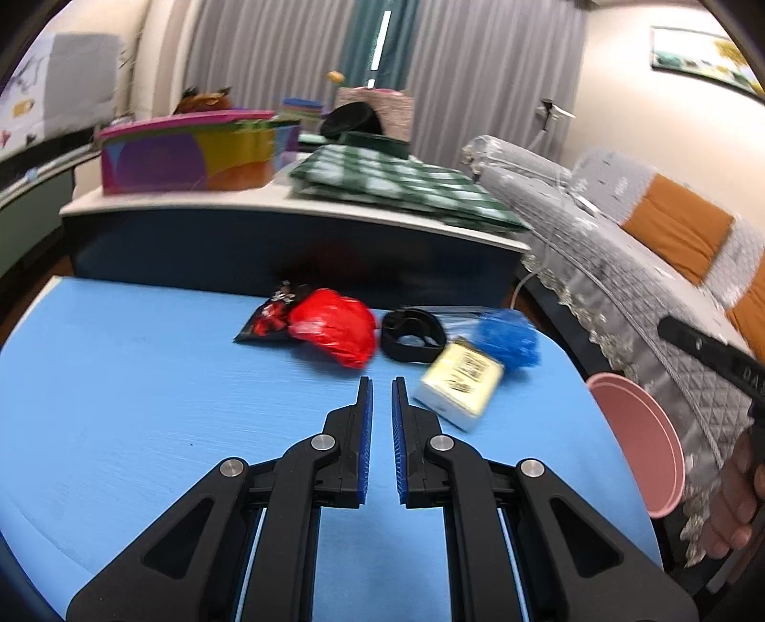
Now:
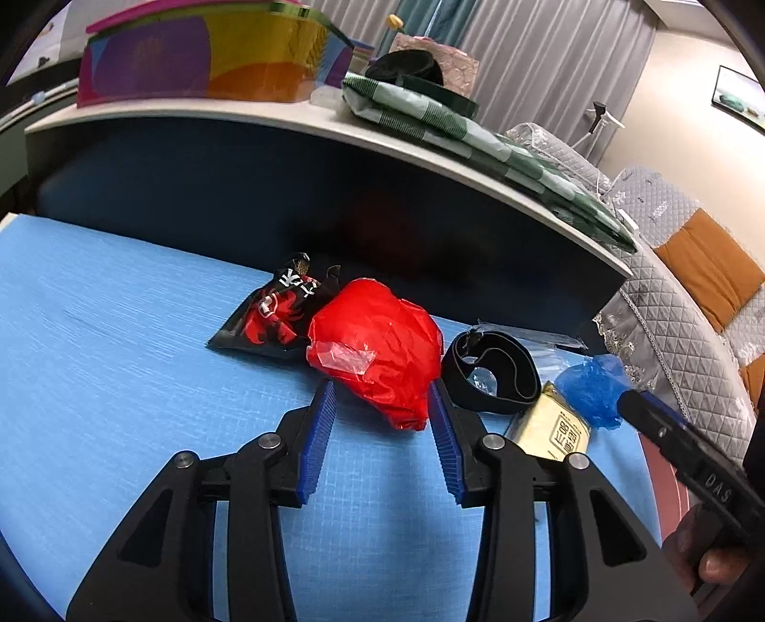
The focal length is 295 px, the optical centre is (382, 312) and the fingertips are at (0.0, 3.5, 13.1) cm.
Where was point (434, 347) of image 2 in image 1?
[367, 321]
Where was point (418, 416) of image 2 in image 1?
[356, 357]
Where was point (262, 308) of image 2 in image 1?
[264, 314]
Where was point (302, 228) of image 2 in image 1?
[281, 266]
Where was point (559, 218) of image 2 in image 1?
[448, 224]
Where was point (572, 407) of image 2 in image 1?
[479, 350]
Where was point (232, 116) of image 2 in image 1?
[224, 206]
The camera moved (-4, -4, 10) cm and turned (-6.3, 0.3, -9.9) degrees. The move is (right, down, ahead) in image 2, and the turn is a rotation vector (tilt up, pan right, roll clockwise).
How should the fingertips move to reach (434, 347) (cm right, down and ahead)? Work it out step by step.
In image 1: (367, 321)
Lens distortion: small
Without the rotation = (367, 321) rotated by (6.3, -0.3, 9.9) degrees = (367, 286)
Shift in x = 367 − 434 = -67 px
Pixels from centre = 367 − 382 = -15 px
Depth = (focal length × move right − pixels from centre × move ahead) ÷ shift = (295 × (-4) − (-15) × 10) ÷ (-67) = (-1180 − (-150)) ÷ (-67) = -1030 ÷ (-67) = 15.4 cm
Right of the camera = (x − centre x) × depth ÷ focal length = (434 − 382) × 15.4 ÷ 295 = 2.7 cm
Down from the camera = (y − centre y) × depth ÷ focal length = (347 − 312) × 15.4 ÷ 295 = 1.8 cm
Offset = (right, down, depth) − fingertips = (2.7, 1.8, 15.4) − (0.0, 3.5, 13.1) = (2.7, -1.7, 2.3) cm
Between the fingers? no
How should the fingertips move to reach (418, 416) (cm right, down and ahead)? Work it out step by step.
In image 1: (356, 357)
Lens distortion: small
Without the rotation = (356, 357) rotated by (6.3, -0.3, 9.9) degrees = (350, 319)
Shift in y = 319 − 416 = -97 px
Pixels from centre = 319 − 312 = 7 px
Depth = (focal length × move down − pixels from centre × move ahead) ÷ shift = (295 × (-4) − 7 × 10) ÷ (-97) = (-1180 − 70) ÷ (-97) = -1250 ÷ (-97) = 12.9 cm
Right of the camera ≈ 1.6 cm
Down from the camera ≈ 4.8 cm
Offset = (right, down, depth) − fingertips = (1.6, 4.8, 12.9) − (0.0, 3.5, 13.1) = (1.6, 1.3, -0.2) cm
Between the fingers? maybe
